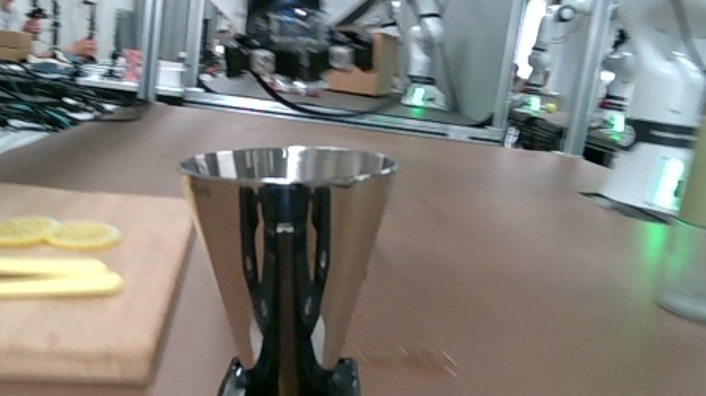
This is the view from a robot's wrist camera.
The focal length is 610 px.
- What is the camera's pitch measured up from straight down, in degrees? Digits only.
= 77
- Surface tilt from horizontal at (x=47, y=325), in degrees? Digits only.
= 2
